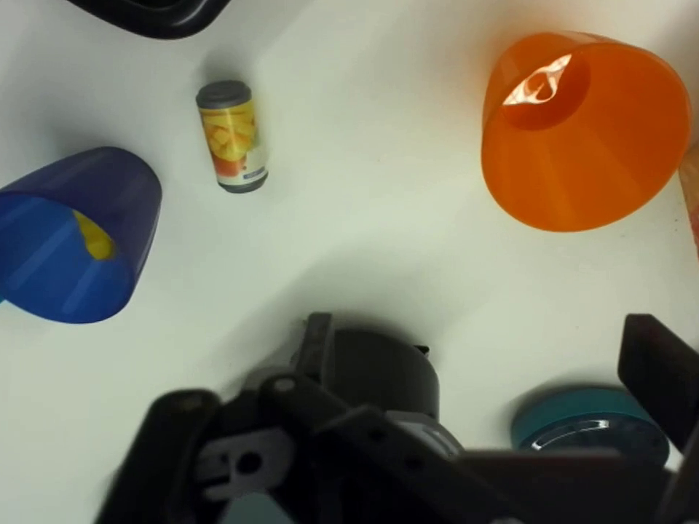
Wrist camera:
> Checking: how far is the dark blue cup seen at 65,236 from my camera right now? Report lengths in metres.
0.301m
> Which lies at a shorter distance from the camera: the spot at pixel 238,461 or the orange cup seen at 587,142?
The spot at pixel 238,461
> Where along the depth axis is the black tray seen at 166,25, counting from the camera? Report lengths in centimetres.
23.8cm
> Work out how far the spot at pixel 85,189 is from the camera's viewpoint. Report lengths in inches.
9.9in
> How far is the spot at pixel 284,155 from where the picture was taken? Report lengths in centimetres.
30.1cm
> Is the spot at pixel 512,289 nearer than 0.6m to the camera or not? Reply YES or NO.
YES
